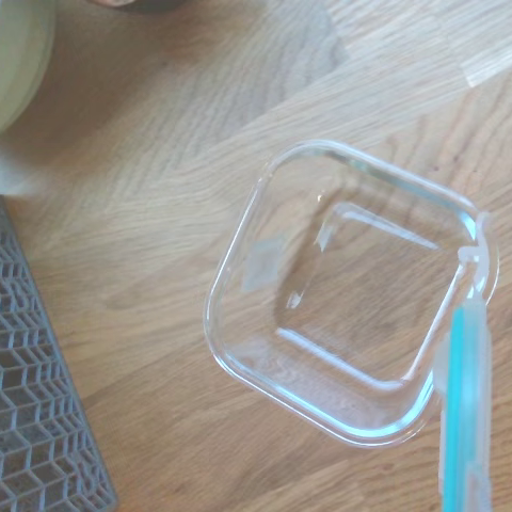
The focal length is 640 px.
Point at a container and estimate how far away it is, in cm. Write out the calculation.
Pixel: (352, 260)
Edge pixels: (296, 412), (404, 170)
Size in the image = √((404 - 296)² + (412 - 170)²) = 265 px
Physical size ≈ 15.2 cm
Depth = focal length · physical size / size in the image = 640 · 15.2 / 265 = 36.7 cm
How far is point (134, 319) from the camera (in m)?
0.415
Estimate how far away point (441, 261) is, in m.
0.346
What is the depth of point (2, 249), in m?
0.430
